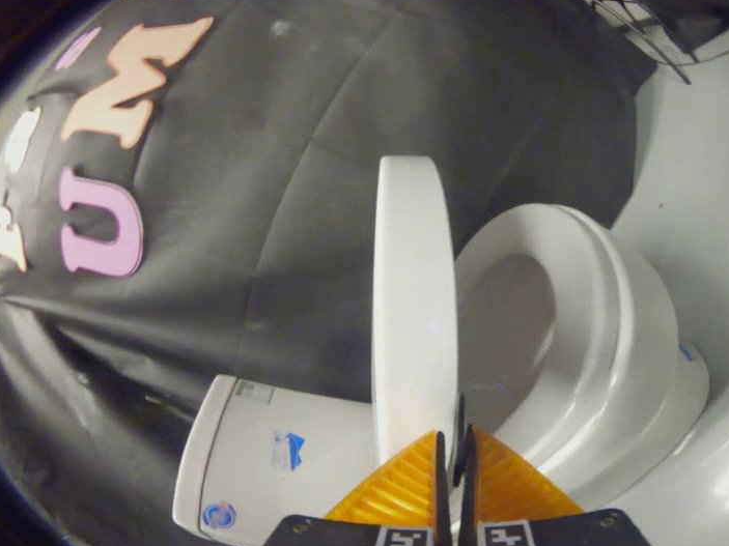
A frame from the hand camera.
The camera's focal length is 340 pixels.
is the spot at pixel (640,105) closer than 0.3 meters to the camera
(yes/no)

No

distance from camera to the tank? Answer n/a if you can't see it.

0.390 meters

Give a pixel on a black cloth wall, and its distance along the optical axis in m. Answer n/a if you can't see it.

(277,178), 0.618 meters

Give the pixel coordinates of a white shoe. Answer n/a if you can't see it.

n/a

